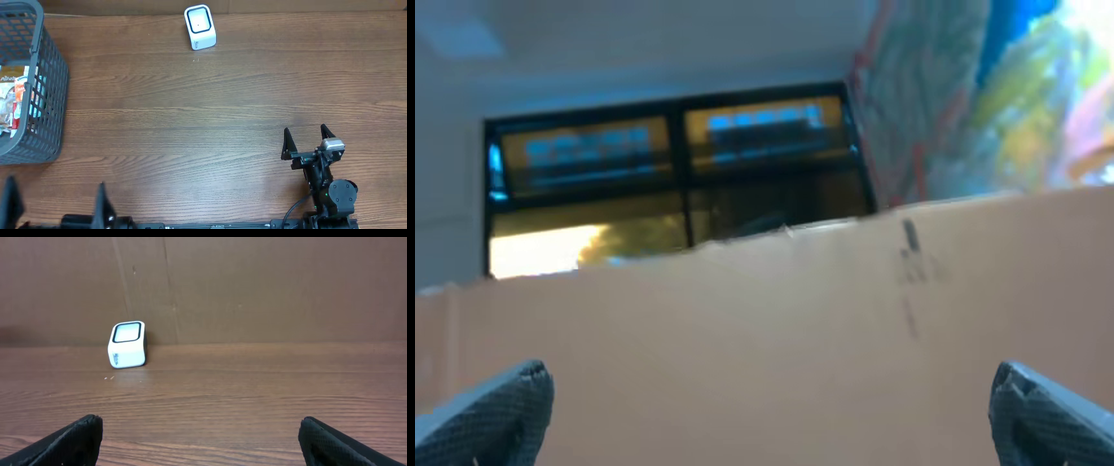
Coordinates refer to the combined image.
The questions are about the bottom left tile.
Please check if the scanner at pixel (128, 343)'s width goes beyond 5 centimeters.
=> Yep.
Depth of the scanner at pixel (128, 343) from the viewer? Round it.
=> It's about 52 centimeters away.
